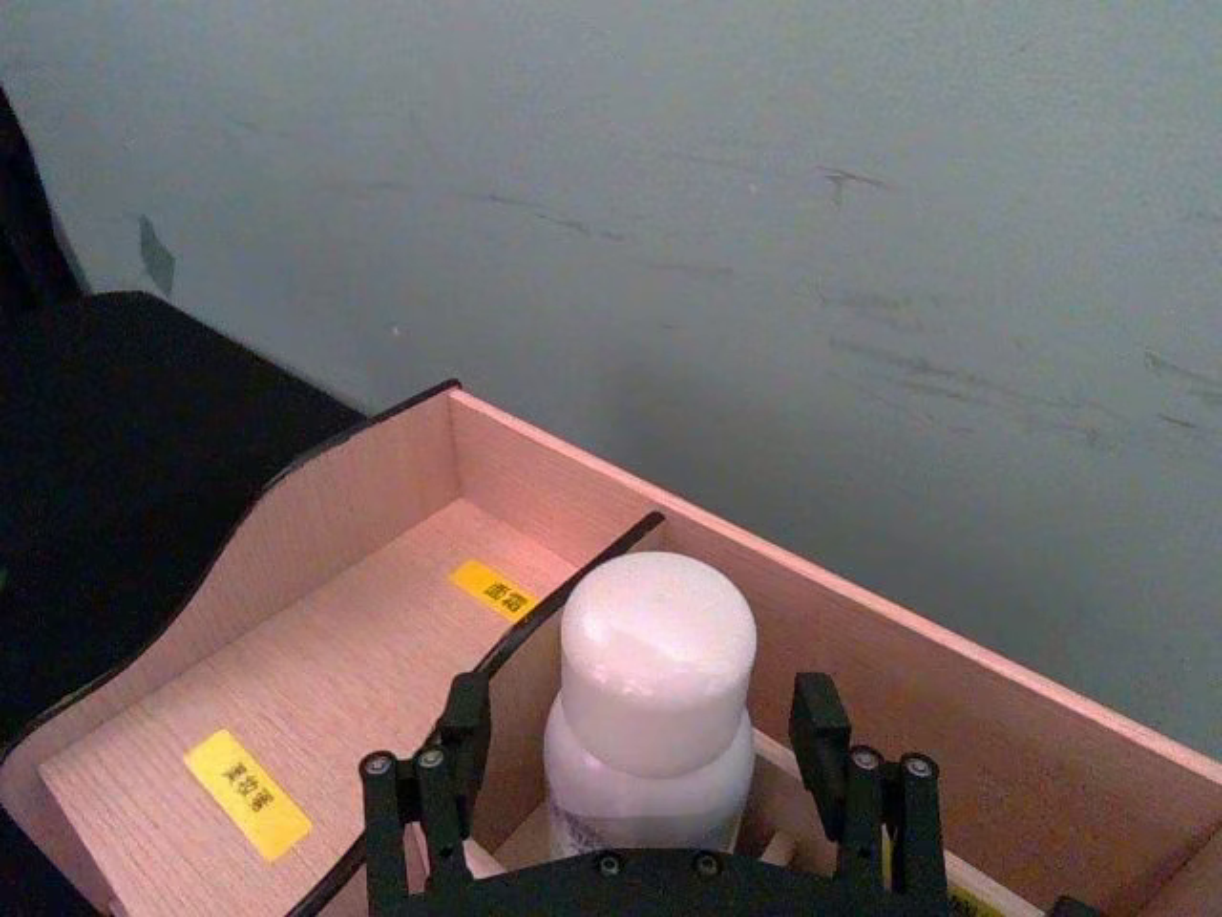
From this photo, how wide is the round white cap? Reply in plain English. 3.3 cm or so.
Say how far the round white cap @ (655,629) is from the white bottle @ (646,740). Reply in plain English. Around 2.0 cm.
